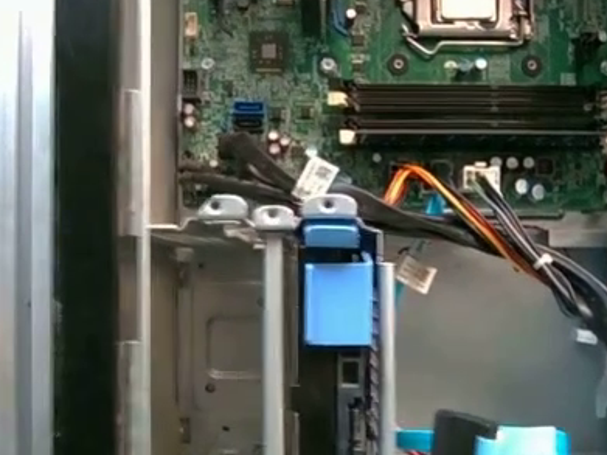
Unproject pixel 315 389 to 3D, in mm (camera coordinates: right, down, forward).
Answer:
(4, 53, 197)

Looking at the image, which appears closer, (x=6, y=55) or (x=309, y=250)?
(x=309, y=250)

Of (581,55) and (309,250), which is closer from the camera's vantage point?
(309,250)

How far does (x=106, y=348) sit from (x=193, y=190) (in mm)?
158

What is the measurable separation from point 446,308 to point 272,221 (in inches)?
7.42

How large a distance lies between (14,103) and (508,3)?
0.284m

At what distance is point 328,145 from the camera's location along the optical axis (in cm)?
34.0

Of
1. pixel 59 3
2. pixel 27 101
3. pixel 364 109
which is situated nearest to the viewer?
pixel 59 3

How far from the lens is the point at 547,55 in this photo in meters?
0.344

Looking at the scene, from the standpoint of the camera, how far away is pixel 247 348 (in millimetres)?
347

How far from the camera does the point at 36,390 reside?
34.9 centimetres

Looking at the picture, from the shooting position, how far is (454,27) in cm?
34.0

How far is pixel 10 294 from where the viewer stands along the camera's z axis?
35.3 centimetres

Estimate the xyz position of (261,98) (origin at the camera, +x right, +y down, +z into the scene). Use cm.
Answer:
(-2.3, -7.0, 34.2)

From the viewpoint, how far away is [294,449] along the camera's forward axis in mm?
199

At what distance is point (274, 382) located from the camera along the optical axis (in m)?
0.196

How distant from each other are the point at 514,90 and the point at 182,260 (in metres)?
0.207

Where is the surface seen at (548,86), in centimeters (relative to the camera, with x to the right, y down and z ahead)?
(13.4, -7.7, 33.6)

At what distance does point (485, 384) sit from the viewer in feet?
1.149

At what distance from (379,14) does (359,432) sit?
0.783 feet

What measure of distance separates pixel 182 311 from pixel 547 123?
0.747ft

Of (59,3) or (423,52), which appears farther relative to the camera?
(423,52)

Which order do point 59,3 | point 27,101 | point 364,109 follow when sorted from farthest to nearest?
point 27,101, point 364,109, point 59,3
